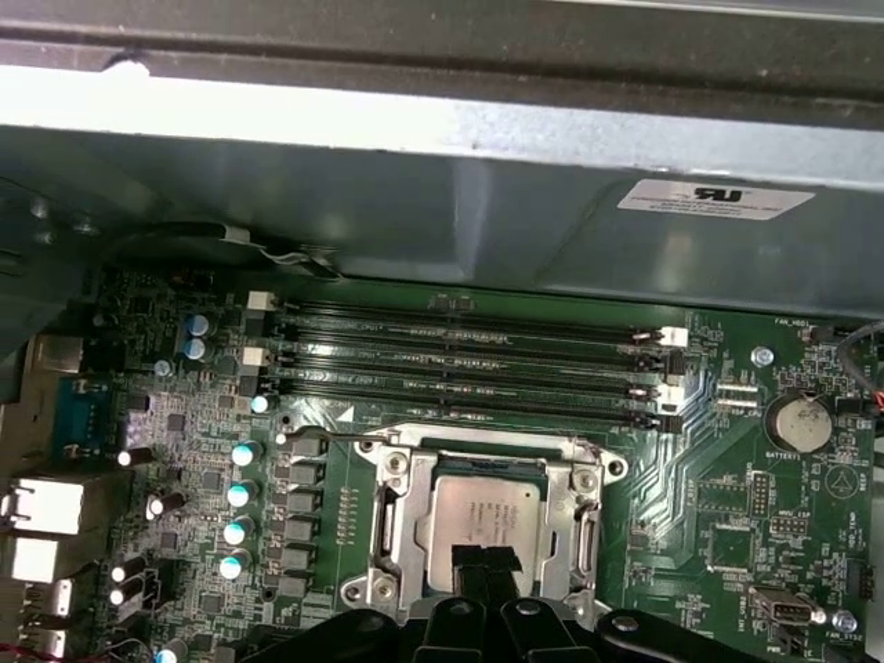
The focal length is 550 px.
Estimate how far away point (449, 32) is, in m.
0.061
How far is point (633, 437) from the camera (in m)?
0.206
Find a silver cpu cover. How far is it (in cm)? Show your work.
Location: (535, 504)
Edges: (374, 519), (597, 538)
Apparent size = √((597 − 374)² + (538 − 519)²) = 224 px
Actual size ≈ 8.1 cm
Distance = focal length × actual size / apparent size = 550 × 8.1 / 224 = 19.9 cm
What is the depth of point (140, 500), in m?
0.210
